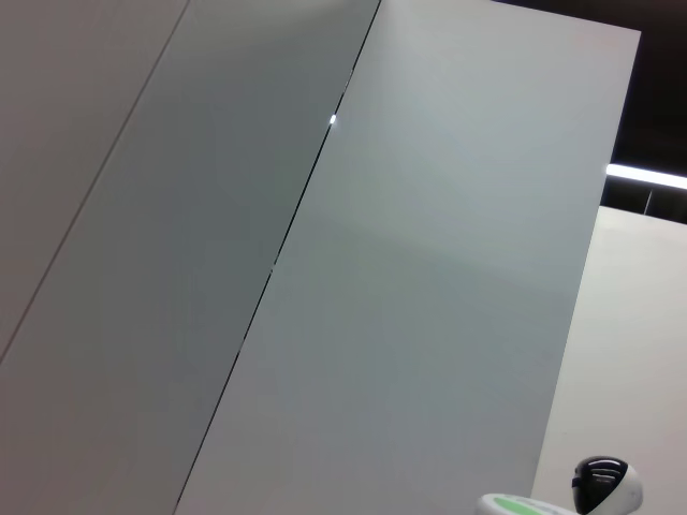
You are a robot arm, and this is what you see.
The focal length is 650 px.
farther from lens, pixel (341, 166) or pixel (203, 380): pixel (341, 166)
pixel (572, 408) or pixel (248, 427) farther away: pixel (572, 408)
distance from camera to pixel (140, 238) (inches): 23
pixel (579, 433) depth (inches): 108
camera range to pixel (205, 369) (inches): 31
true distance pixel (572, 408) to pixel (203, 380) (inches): 93
